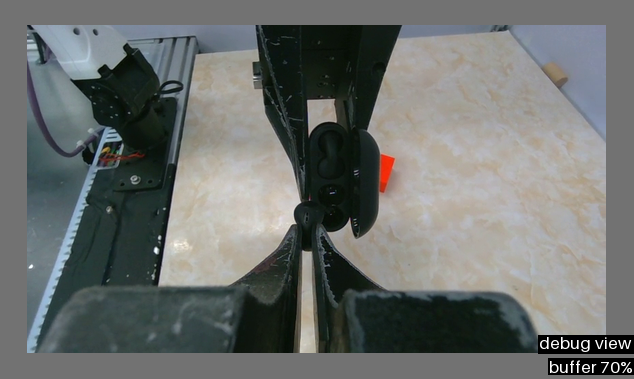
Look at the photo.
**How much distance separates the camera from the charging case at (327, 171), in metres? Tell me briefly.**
Roughly 0.168 m.

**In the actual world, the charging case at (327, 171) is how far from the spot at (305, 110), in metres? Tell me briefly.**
Roughly 0.036 m in a straight line.

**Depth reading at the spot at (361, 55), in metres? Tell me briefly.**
About 0.152 m from the camera.

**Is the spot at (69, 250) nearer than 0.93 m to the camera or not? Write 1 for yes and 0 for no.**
1

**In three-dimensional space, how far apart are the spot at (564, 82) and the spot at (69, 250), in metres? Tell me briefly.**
Just about 0.888 m.

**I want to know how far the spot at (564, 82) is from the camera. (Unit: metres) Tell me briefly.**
About 0.578 m.

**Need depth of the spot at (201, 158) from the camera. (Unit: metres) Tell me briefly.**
0.472 m, roughly.

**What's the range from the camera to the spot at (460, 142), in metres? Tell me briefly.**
That's 0.488 m.

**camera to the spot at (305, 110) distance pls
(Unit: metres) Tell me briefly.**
Around 0.165 m.

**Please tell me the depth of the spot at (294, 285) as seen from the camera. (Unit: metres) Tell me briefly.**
Somewhere near 0.084 m.

